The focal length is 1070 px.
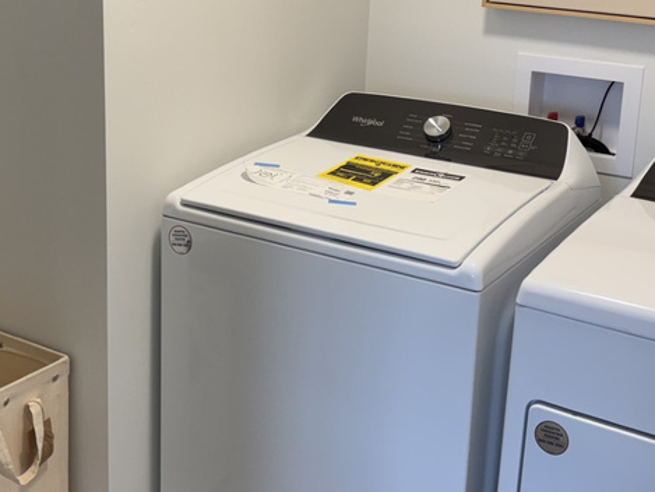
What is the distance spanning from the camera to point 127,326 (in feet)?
6.42

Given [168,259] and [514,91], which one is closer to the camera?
[168,259]

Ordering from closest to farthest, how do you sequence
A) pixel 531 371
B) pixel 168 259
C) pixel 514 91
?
pixel 531 371 → pixel 168 259 → pixel 514 91

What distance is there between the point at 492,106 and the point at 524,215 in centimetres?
56

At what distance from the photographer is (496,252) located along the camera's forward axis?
1.70 m

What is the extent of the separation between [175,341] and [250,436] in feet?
0.71

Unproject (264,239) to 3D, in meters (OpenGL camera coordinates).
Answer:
(-0.11, 0.01, -1.82)

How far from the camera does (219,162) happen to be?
210 centimetres

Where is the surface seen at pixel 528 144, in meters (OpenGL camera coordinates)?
(0.40, 0.20, -2.12)

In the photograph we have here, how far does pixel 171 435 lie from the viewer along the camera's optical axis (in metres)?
2.04

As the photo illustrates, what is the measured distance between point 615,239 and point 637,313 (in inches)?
11.1

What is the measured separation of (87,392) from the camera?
1.97m

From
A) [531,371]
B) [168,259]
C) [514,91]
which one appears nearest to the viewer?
[531,371]

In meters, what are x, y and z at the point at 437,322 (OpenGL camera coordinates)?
(0.17, -0.12, -1.69)

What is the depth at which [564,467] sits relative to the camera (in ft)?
5.37

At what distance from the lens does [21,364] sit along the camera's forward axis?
1.99 m

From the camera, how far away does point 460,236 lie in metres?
1.73

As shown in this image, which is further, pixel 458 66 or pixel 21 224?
pixel 458 66

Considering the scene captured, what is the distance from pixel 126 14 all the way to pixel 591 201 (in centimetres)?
99

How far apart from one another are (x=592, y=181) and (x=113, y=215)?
0.95 meters

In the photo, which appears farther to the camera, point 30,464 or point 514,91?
point 514,91

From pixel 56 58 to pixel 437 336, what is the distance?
2.57 ft

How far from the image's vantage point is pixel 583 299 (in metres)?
1.55
